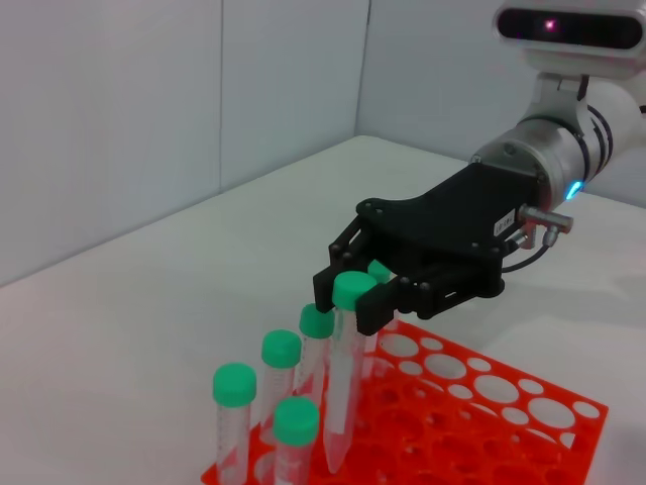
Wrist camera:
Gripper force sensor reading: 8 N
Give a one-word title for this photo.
Gripping
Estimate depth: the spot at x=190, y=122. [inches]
27.2 inches
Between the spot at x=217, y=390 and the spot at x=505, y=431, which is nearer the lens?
the spot at x=217, y=390
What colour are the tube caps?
Green
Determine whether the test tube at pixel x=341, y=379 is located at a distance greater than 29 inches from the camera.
nope
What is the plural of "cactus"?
Cacti or cactuses
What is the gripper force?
8 N
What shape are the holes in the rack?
The holes are round.
